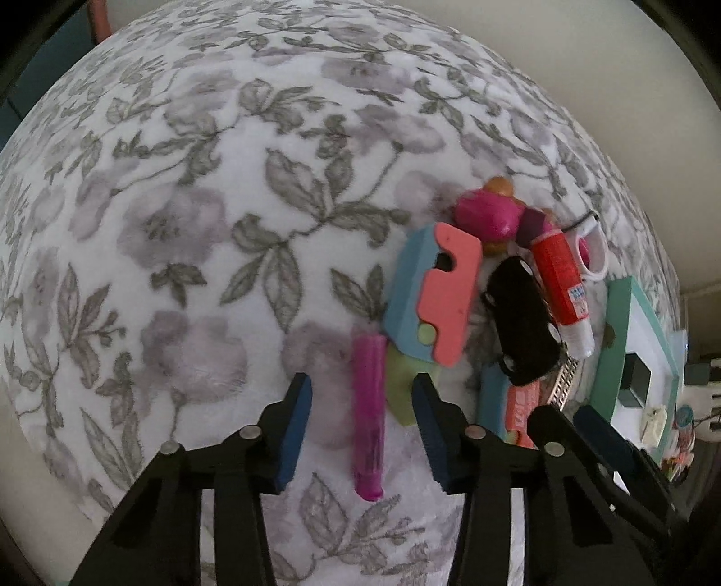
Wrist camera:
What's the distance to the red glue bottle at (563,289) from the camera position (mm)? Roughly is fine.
121 mm
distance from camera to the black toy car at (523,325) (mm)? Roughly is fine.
123 mm
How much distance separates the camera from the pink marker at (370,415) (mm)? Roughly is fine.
118 mm
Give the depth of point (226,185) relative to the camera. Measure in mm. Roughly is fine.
134 mm
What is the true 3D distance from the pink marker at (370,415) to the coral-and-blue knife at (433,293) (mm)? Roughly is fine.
63 mm
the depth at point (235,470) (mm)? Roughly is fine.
59 mm
